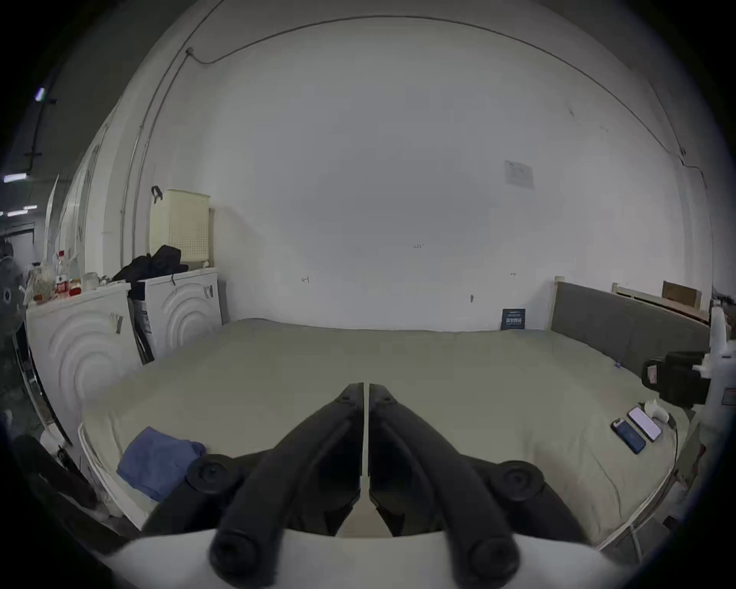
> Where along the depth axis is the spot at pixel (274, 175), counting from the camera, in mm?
It's 1132mm away.
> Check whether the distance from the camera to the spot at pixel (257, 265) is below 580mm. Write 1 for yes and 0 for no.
0
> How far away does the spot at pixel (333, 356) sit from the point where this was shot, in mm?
Depth: 820mm.
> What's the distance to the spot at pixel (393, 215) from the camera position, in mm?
1119mm from the camera.
